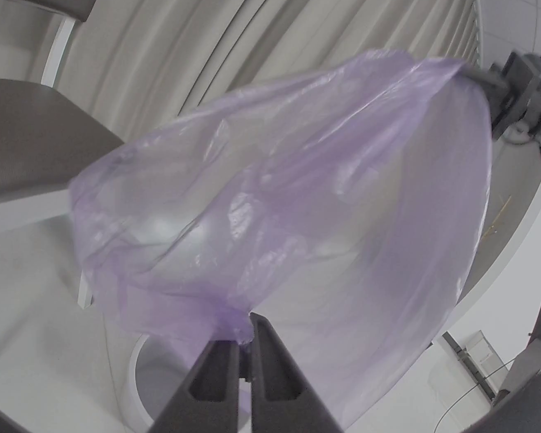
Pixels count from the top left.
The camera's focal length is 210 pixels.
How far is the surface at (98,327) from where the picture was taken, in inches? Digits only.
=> 15.9
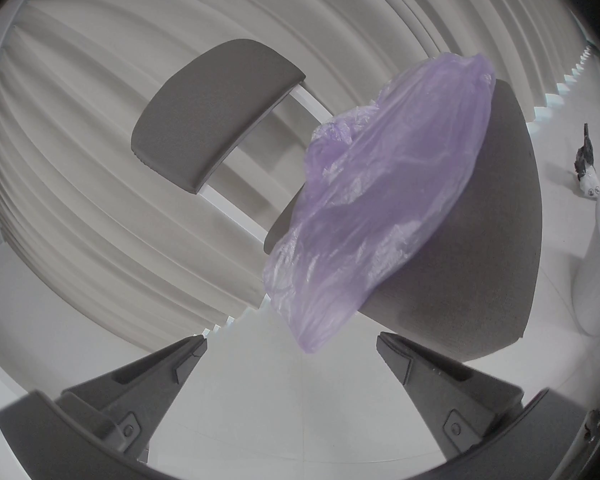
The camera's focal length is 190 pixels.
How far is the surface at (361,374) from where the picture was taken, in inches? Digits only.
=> 18.6
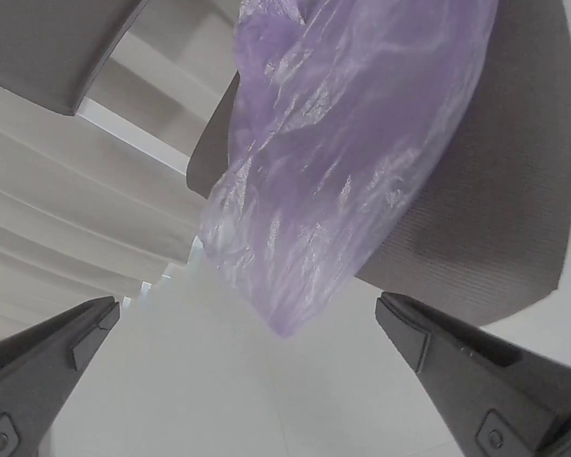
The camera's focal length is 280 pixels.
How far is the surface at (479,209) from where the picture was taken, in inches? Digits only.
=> 5.1
